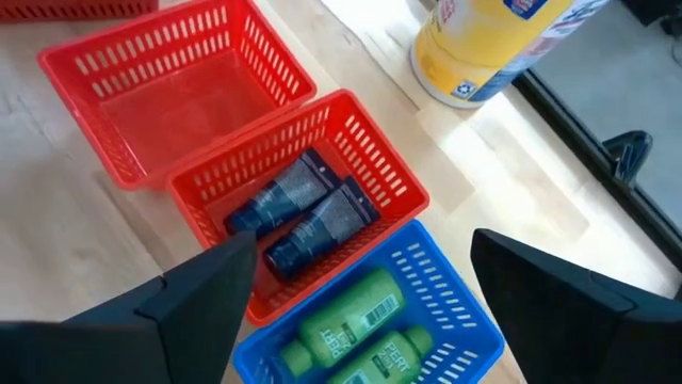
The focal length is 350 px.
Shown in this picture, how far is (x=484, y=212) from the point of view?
0.34 meters

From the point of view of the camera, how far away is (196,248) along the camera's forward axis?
0.863 feet

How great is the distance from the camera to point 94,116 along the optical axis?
0.24 meters

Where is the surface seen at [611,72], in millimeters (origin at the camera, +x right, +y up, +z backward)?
(1457, 631, -1834)

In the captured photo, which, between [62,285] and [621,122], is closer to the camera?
[62,285]

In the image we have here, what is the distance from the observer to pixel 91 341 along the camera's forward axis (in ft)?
0.14

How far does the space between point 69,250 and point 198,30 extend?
191mm

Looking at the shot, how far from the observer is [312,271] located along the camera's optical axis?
256mm

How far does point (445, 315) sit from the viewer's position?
0.27 metres

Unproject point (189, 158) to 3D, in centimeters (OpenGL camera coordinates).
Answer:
(-9.7, 2.1, -22.5)

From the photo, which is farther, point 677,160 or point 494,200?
point 677,160

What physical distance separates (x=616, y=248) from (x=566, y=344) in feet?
1.28

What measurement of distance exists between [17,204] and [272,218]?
0.583 feet

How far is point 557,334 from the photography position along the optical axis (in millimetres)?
72

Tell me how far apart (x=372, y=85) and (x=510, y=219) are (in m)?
0.19

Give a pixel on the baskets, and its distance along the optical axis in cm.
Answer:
(358,126), 28.1 cm

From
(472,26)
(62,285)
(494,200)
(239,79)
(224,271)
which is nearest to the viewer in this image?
(224,271)

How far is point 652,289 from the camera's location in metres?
0.36
